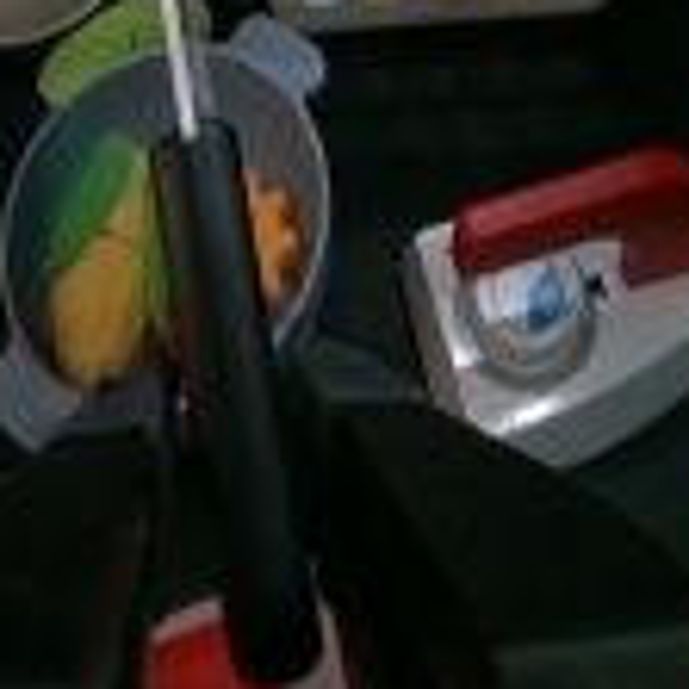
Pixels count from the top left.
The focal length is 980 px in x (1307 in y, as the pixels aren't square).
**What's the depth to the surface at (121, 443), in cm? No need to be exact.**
11 centimeters

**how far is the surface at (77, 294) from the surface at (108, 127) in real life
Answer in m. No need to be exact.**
0.06 meters

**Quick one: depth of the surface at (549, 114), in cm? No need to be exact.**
41 centimeters

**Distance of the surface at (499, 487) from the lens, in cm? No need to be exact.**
10 centimeters

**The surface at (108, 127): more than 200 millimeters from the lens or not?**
yes

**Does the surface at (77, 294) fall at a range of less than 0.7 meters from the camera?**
yes

